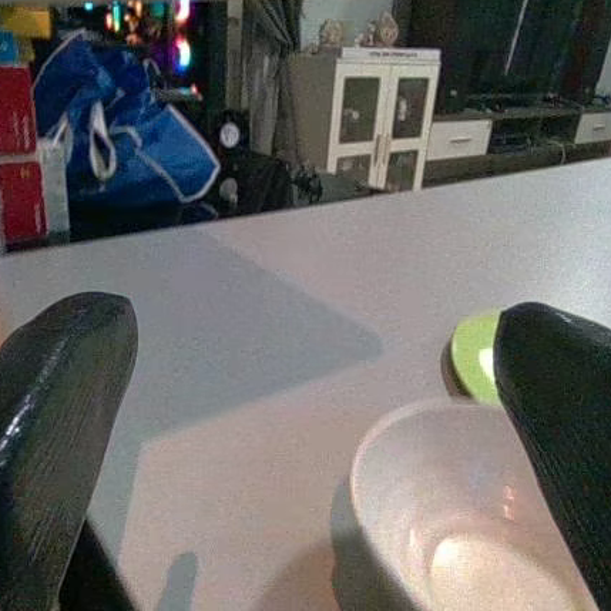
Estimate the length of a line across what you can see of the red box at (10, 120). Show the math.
Actual span ≈ 10.2 cm
Edges: (5, 65), (13, 153)
Span in the image = sqrt((13 - 5)^2 + (153 - 65)^2) = 88 px
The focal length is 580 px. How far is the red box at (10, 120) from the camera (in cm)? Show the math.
Depth = focal length * actual span / span in the image = 580 * 10.2 / 88 = 67.2 cm
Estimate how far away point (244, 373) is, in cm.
47.9
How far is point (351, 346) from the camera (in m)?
0.526
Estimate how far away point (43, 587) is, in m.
0.068
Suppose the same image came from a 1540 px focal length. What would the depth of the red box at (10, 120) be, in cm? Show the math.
Depth = focal length * actual span / span in the image = 1540 * 10.2 / 88 = 178.5 cm
